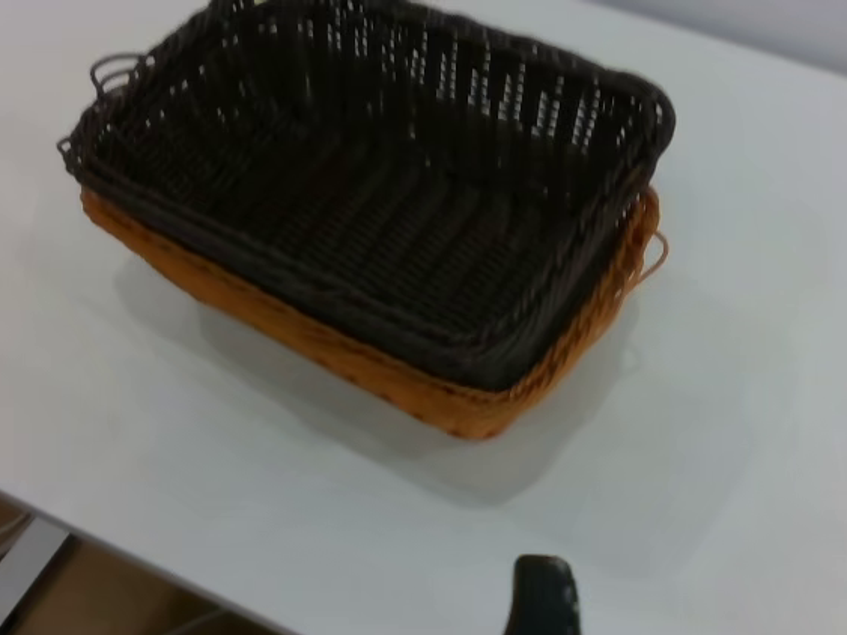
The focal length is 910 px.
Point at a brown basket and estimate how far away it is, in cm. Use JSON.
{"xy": [468, 413], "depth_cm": 46.1}
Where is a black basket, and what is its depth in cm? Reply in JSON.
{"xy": [418, 173], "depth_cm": 62.3}
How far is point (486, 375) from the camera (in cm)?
43.4
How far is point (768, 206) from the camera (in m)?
0.64
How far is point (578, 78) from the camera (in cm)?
50.5
